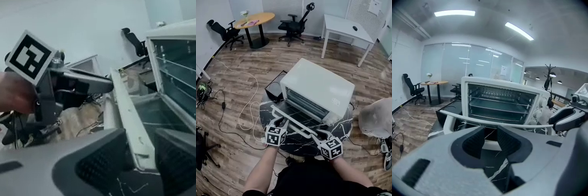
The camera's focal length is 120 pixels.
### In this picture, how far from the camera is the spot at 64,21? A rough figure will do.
approximately 8 feet

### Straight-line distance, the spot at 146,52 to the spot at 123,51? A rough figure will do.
approximately 2 feet

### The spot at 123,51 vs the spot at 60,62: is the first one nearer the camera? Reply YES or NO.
NO

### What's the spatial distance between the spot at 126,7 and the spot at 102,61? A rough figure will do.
approximately 6 feet

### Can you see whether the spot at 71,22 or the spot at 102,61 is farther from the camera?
the spot at 102,61

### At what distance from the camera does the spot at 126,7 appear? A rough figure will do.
approximately 9 feet

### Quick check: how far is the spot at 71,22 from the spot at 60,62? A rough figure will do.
approximately 9 feet

